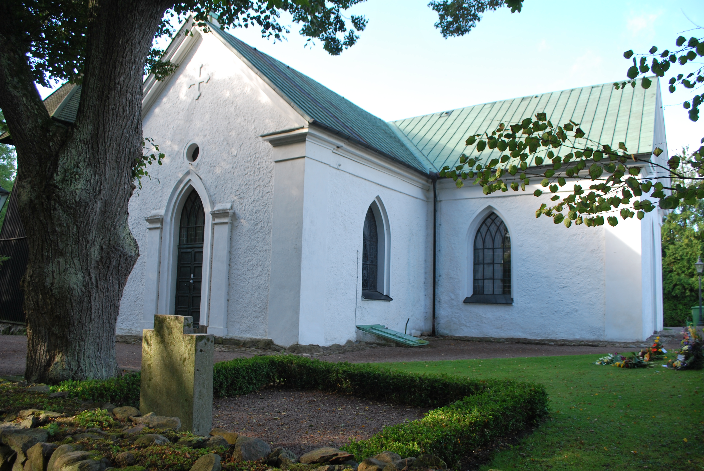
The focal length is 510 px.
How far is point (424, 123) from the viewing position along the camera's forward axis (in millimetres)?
20109

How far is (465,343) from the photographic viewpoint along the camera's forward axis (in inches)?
565

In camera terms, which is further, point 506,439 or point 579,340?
point 579,340

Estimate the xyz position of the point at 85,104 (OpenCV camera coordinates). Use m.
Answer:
(-3.32, -1.64, 6.36)

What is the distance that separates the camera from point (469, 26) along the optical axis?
9.87 m

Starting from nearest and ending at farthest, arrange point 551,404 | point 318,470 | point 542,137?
point 318,470, point 542,137, point 551,404

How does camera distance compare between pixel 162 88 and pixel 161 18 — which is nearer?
pixel 161 18

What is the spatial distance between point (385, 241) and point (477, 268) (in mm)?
3556

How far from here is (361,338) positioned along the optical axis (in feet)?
42.0

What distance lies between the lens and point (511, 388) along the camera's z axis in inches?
221

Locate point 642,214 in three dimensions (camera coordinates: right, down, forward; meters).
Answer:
(2.38, -0.17, 4.16)

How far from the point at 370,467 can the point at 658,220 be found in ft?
62.3

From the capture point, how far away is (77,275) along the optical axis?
19.9 feet

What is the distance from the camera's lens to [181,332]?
15.8 feet

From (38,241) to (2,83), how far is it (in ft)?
6.28

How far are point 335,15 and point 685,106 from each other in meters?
7.70

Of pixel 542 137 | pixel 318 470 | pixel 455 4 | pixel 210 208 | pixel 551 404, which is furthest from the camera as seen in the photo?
pixel 210 208

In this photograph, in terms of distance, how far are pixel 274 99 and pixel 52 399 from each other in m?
8.76

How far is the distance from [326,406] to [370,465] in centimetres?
327

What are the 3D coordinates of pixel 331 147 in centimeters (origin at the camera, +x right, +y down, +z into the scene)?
(-50, -211, 1219)

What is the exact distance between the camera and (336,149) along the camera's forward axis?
12359mm

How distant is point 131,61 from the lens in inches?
255

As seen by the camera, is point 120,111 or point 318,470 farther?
point 120,111
